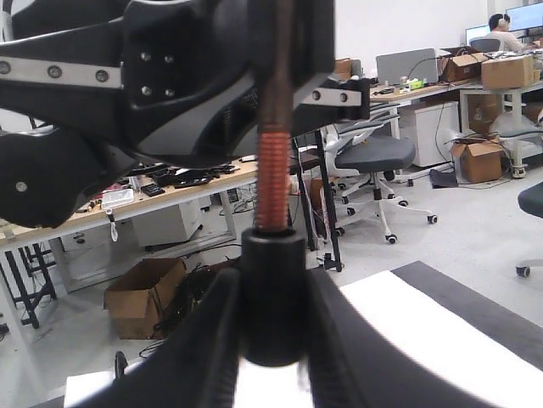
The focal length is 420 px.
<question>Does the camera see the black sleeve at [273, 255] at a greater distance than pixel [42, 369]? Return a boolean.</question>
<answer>false</answer>
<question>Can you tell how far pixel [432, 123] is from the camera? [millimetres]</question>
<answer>Pixel [432, 123] sits about 3519 mm away.</answer>
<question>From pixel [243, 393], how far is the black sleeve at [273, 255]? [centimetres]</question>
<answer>approx 55.8 cm</answer>
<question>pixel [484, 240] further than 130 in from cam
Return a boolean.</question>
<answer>false</answer>
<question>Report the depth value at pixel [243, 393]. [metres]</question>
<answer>The camera is 0.587 m from pixel [243, 393].</answer>
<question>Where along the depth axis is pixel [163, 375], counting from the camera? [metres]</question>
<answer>It's 0.068 m away.</answer>
